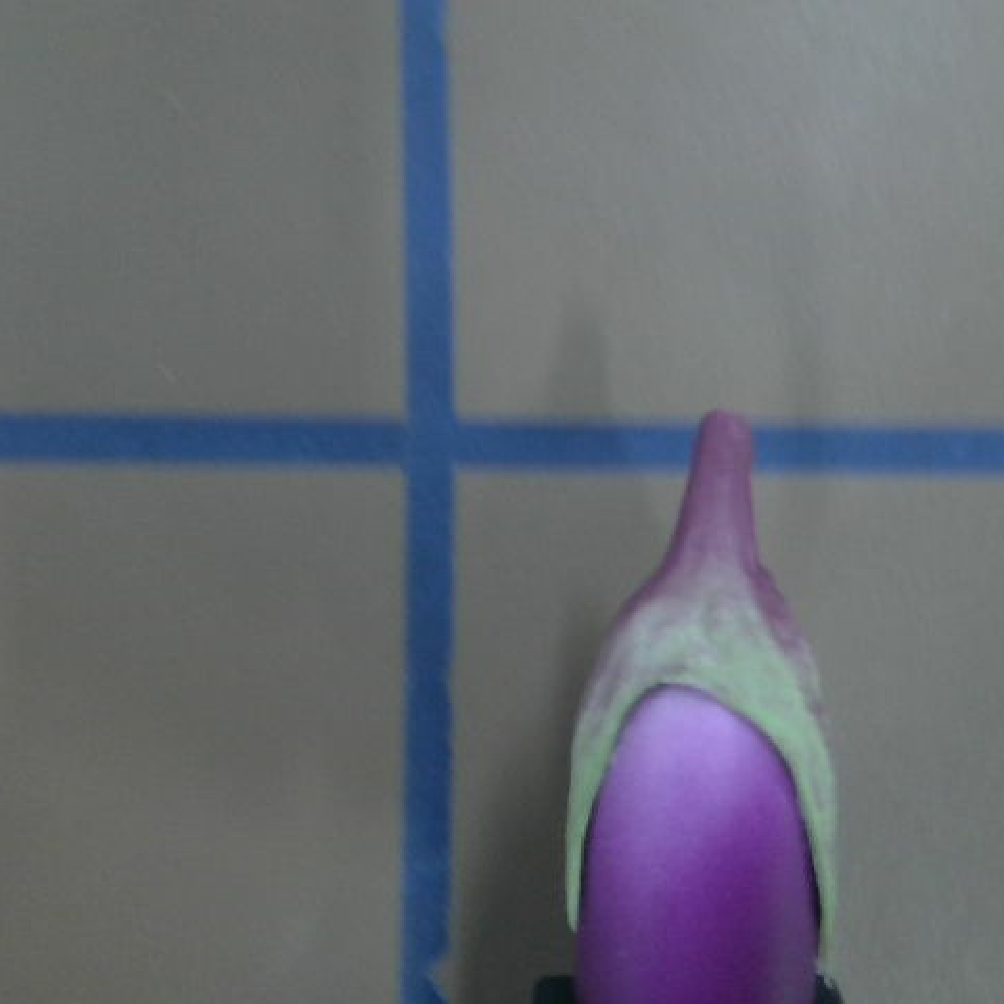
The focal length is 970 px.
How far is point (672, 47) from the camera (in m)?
0.214
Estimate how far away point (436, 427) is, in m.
0.208
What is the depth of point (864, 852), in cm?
21.1
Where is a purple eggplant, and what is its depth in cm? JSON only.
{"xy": [703, 783], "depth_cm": 11.4}
